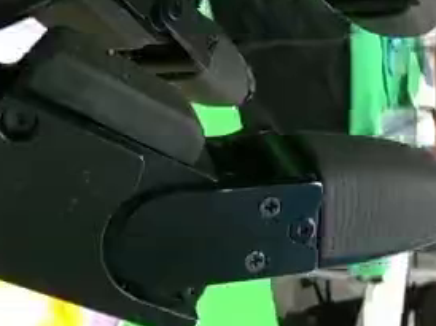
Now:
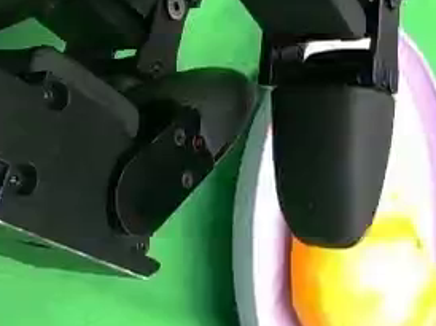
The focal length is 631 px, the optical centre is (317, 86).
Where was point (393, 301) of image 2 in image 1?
out of view
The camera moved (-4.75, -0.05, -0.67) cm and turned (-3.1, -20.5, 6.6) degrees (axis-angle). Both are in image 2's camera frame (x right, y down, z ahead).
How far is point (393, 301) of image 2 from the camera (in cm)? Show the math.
Same point in image 1: out of view, so can't triangulate
Estimated depth ≈ 24.2 cm
